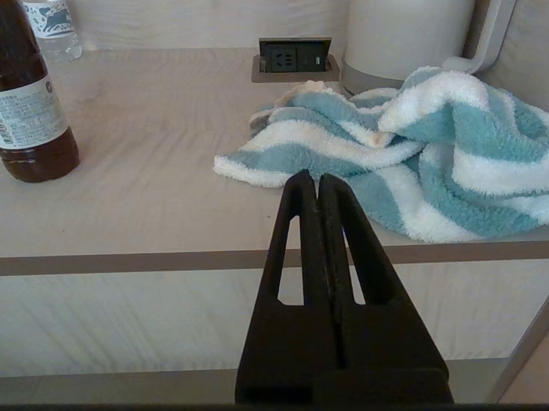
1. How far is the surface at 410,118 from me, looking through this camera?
The camera is 257 mm from the surface at 410,118.
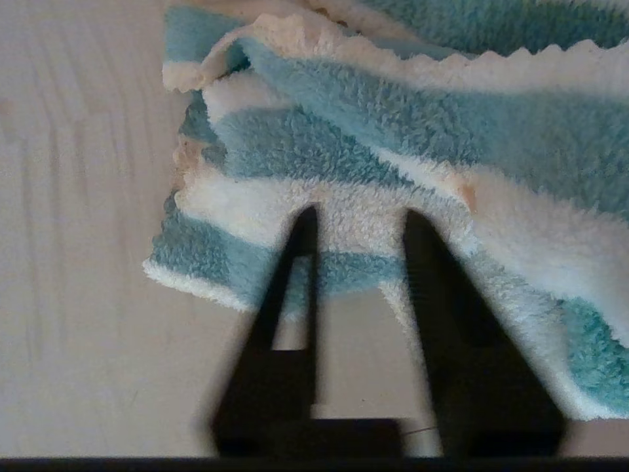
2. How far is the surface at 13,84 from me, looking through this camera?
The camera is 252 mm from the surface at 13,84.
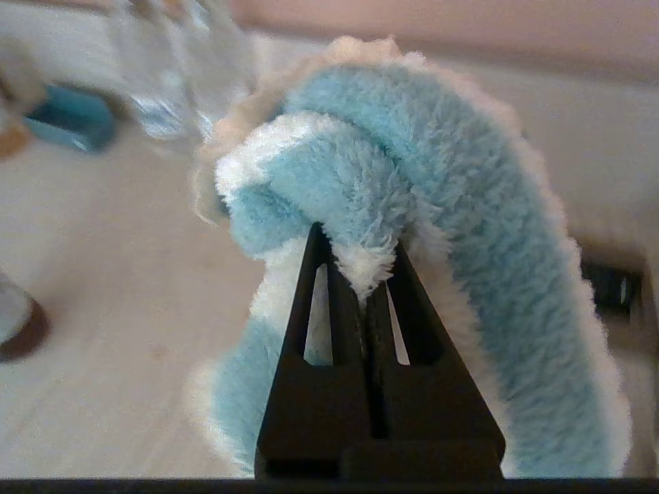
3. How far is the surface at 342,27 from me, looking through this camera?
The camera is 432 mm from the surface at 342,27.
